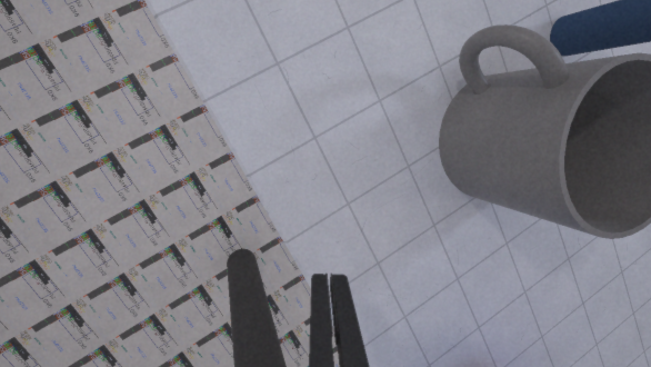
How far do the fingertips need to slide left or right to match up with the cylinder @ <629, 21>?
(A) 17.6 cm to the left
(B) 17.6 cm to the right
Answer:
(B)
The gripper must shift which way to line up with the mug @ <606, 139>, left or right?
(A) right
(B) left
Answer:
(A)
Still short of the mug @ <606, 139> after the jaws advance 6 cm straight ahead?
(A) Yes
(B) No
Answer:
(A)
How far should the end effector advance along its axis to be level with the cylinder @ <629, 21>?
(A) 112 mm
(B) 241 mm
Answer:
(A)
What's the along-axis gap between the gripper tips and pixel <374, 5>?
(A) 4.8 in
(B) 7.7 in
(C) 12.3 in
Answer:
(A)
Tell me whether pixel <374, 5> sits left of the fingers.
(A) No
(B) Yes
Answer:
(A)
